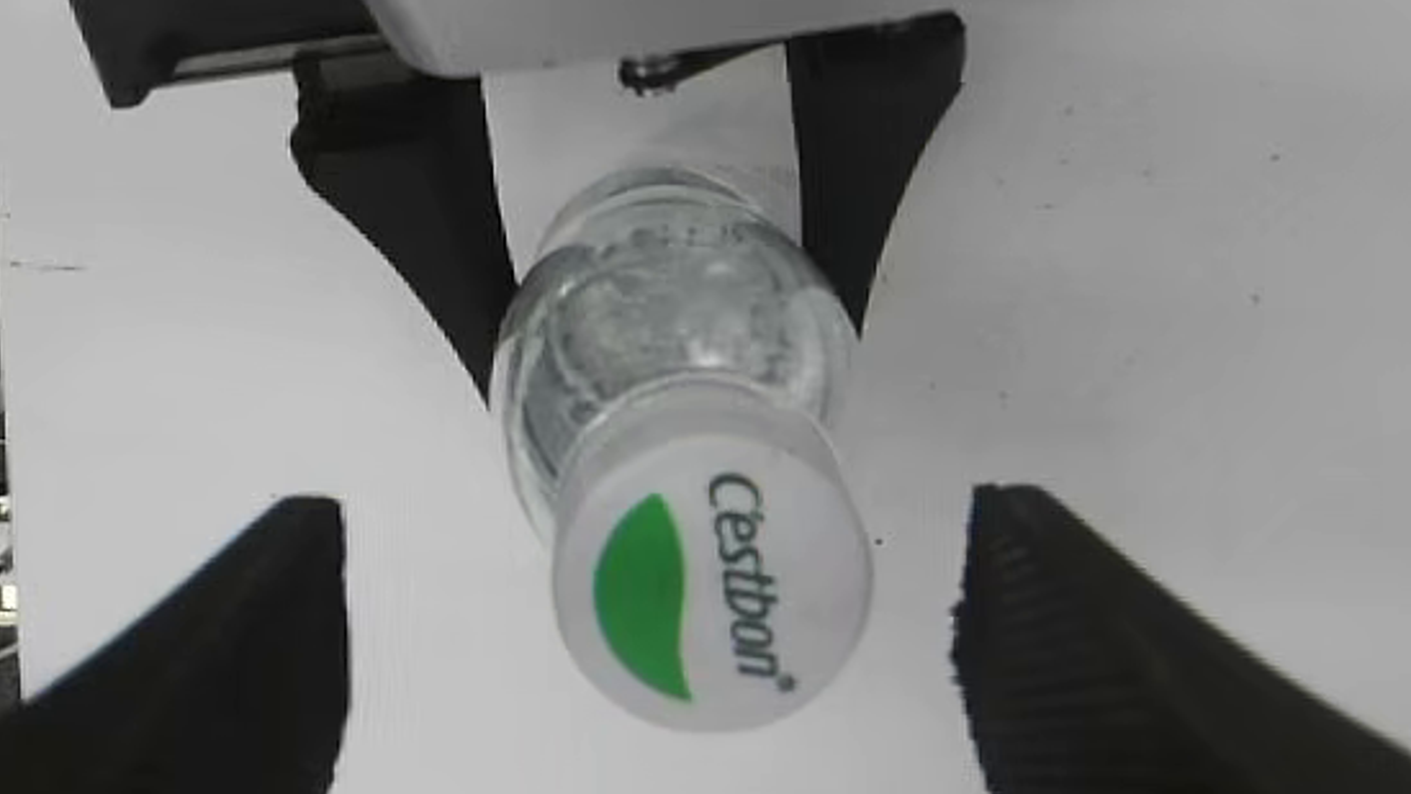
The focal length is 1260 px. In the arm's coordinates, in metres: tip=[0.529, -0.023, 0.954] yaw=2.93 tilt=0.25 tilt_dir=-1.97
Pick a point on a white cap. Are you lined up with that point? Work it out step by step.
White cap: at (713, 582)
Going straight down, the gripper lands at: (662, 585)
Gap right in the picture ≈ 0.005 m
Gap up in the picture ≈ 0.000 m
Picture right, in the arm's axes = (cos(yaw), sin(yaw)) = (cos(2.93), sin(2.93)) = (-0.978, 0.210)
Picture up, in the arm's axes = (-sin(yaw), cos(yaw)) = (-0.210, -0.978)
Move = gap right × picture right + gap up × picture up = 0.005 × (-0.978, 0.210) + 0.000 × (-0.210, -0.978) = (-0.005, 0.001) m
New position = tip + move = (0.529, -0.023) + (-0.005, 0.001) = (0.524, -0.022) m
Distance to move = √((-0.005)² + 0.001²) = 0.005 m
Lined up (within 0.02 m)? 0.005 < 0.02, so yes
